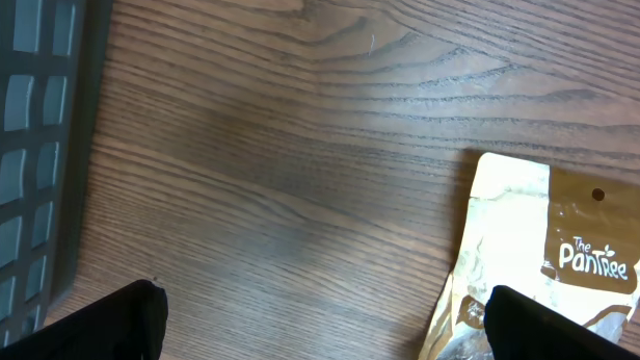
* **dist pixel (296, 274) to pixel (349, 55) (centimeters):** 15.6
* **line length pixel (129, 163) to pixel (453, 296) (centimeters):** 24.7
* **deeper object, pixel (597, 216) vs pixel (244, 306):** pixel (244, 306)
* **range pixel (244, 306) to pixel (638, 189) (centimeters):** 27.6
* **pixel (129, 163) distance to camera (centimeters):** 23.8
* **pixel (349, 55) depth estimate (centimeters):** 21.1
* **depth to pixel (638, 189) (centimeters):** 20.5
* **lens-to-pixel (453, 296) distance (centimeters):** 23.5
